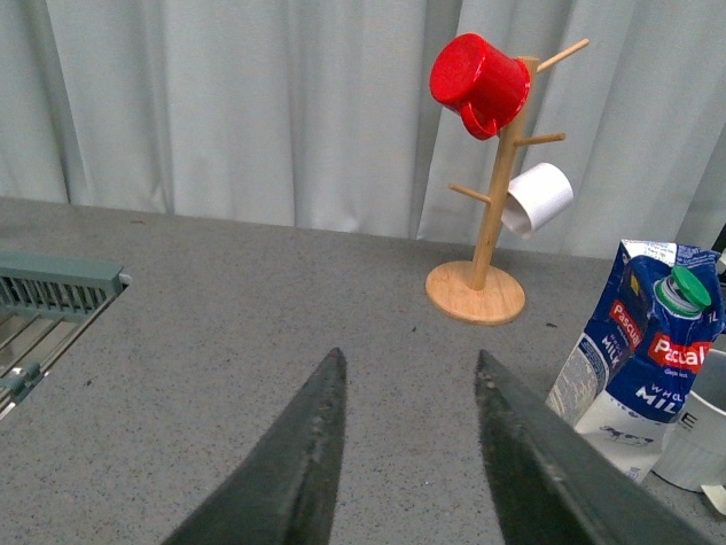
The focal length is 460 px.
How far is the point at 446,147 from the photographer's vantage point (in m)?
0.63

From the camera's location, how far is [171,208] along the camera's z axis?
0.77m

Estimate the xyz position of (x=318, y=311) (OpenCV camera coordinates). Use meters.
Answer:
(-0.055, 0.048, 0.562)

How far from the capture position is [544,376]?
0.49m

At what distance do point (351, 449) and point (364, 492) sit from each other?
42 mm

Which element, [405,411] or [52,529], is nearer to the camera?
[52,529]

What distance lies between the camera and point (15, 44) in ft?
2.10

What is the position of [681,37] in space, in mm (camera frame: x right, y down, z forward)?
(381, -281, 549)

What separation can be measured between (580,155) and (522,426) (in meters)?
0.65

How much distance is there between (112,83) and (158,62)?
7.4cm

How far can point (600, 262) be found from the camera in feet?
2.32

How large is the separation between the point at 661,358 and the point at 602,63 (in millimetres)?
427

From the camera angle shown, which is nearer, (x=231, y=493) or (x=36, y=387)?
(x=231, y=493)

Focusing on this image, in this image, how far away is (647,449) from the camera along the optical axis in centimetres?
34.9

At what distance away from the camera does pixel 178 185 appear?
732mm

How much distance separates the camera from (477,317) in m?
0.56

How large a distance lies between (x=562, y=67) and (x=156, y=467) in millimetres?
617

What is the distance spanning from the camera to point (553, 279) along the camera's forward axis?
657mm

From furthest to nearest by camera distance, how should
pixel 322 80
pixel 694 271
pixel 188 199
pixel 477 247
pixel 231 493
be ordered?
pixel 188 199 → pixel 322 80 → pixel 477 247 → pixel 694 271 → pixel 231 493

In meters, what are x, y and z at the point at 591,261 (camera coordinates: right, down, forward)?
(0.354, -0.018, 0.710)

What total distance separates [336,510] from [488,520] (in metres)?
0.12

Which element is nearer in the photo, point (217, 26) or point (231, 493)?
point (231, 493)

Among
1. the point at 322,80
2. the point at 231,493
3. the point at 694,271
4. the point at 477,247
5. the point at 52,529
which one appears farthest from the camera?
the point at 322,80
